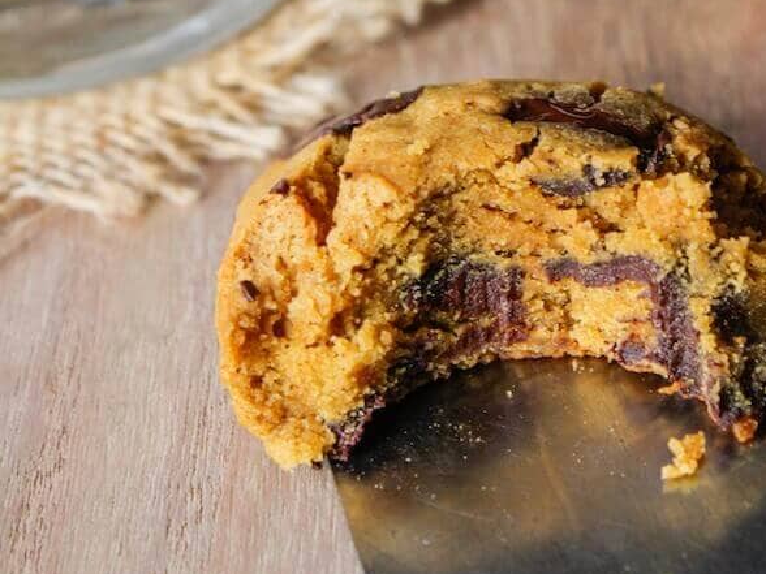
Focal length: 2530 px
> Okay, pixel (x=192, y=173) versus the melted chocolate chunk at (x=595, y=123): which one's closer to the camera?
the melted chocolate chunk at (x=595, y=123)
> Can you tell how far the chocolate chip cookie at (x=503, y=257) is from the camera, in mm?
301 millimetres
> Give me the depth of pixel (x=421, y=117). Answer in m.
0.303 metres
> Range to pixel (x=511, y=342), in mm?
304 millimetres
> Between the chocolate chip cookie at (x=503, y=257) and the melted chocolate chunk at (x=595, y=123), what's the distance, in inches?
0.8 inches
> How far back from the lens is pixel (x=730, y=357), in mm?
293 millimetres
